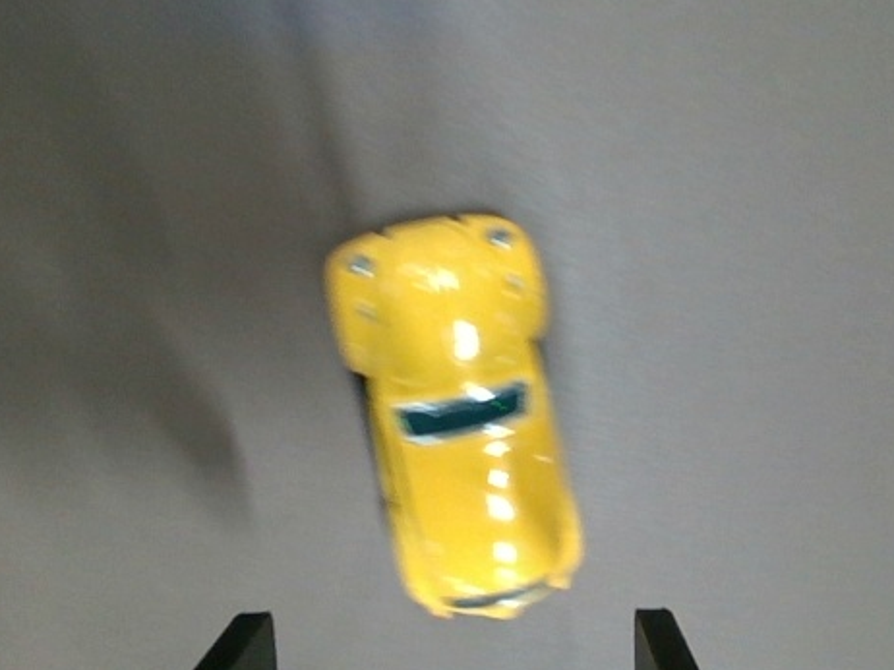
Estimate the yellow beetle car near 438,303's real width, not how big it looks in the image. Answer in centimeters. No need to be exact. Answer: 4 cm
Length of the yellow beetle car near 438,303? Answer in centimeters. No need to be exact. Answer: Maybe 9 cm.
How far away does the yellow beetle car near 438,303 sit from the point where this was shot? Answer in centimeters. No need to be exact. Answer: Approximately 16 cm.
